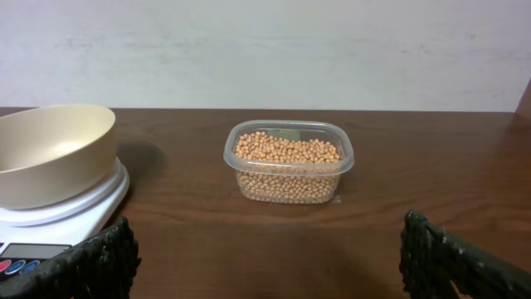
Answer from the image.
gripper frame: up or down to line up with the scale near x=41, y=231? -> Down
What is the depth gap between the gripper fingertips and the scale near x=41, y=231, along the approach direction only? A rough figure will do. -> 0.15 metres
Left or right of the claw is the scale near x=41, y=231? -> Left
